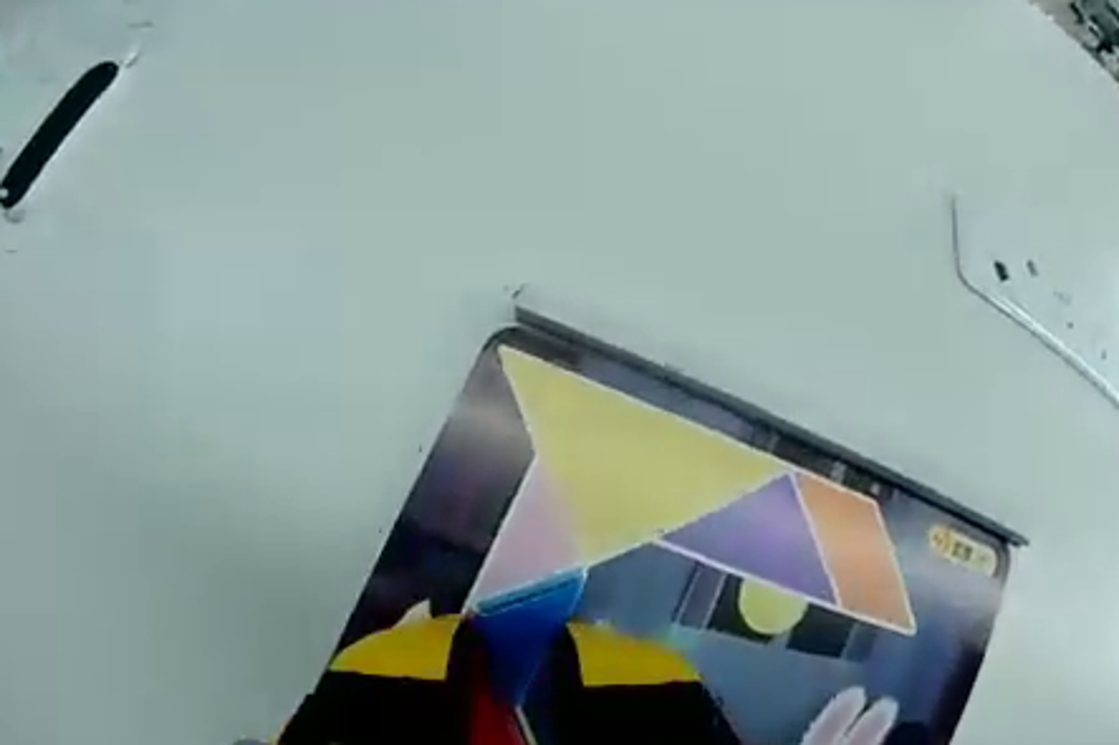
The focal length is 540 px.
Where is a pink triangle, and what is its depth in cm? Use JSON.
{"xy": [534, 546], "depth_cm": 13.2}
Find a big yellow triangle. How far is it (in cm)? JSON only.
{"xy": [635, 470], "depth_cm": 13.6}
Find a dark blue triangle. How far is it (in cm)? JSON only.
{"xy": [516, 625], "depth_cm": 12.4}
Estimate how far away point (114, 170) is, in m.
0.21
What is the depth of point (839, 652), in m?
0.12
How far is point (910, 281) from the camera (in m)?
0.17
